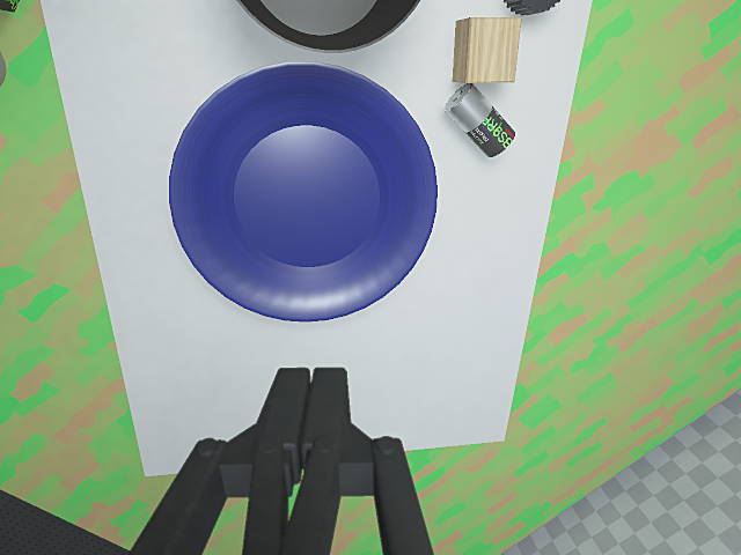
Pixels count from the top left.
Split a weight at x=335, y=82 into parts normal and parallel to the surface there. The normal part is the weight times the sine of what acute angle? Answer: 68 deg
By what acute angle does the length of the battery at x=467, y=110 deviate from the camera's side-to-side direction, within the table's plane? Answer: 43 deg
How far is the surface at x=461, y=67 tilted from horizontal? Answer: 89 deg
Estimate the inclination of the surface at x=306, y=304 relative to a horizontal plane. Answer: 22 deg
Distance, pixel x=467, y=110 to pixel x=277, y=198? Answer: 15.0 centimeters
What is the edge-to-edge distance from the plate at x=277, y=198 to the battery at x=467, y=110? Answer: 2.3 centimeters
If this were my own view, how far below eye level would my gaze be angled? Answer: 64 deg
